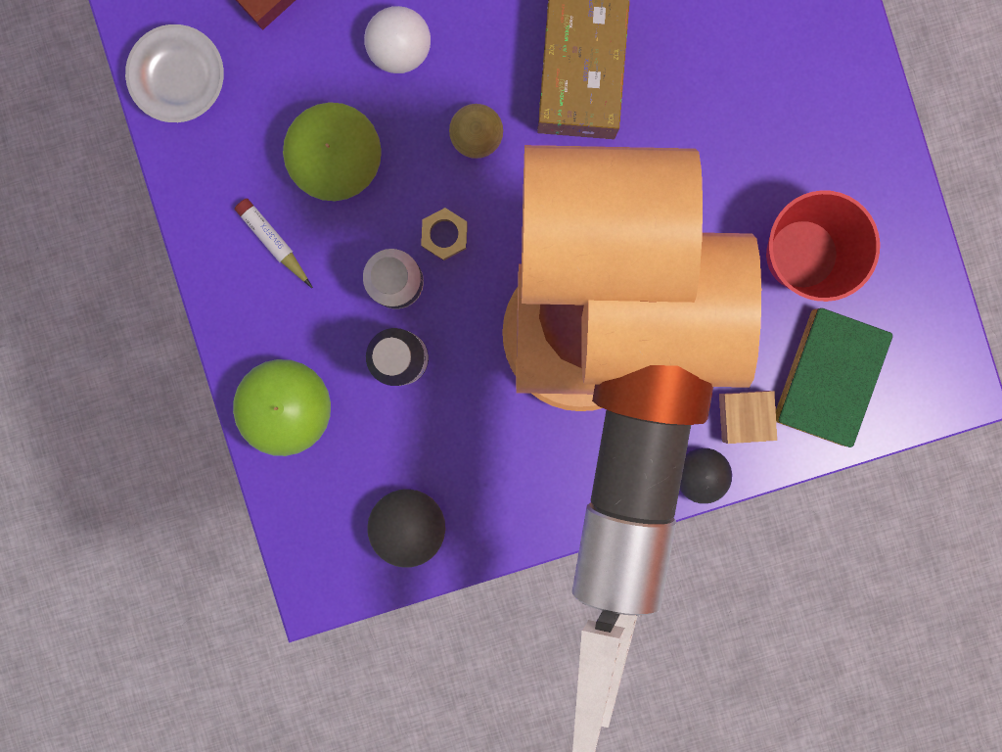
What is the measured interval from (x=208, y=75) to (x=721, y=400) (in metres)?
0.526

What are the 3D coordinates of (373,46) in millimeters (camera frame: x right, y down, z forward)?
(-108, -278, 1574)

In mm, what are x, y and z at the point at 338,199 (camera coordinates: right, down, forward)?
(-138, -150, 1577)

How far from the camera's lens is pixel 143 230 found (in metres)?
2.564

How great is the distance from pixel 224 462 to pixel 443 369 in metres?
1.008

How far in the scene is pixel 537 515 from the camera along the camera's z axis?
5.319ft

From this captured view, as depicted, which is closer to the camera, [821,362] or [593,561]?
[593,561]

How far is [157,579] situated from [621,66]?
128.5 centimetres

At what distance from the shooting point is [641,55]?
162.1 cm

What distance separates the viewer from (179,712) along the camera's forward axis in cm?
256.5

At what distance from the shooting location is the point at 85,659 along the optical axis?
2565 millimetres

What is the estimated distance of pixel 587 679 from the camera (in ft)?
4.044

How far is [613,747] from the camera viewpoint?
2565 mm

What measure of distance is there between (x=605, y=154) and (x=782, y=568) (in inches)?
58.23

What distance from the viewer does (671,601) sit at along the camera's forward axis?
256.5 cm

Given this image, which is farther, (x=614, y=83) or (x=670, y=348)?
(x=614, y=83)

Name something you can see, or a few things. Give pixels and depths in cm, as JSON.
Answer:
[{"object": "bowl", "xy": [174, 73], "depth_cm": 161.7}]

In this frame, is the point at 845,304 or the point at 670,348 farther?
the point at 845,304
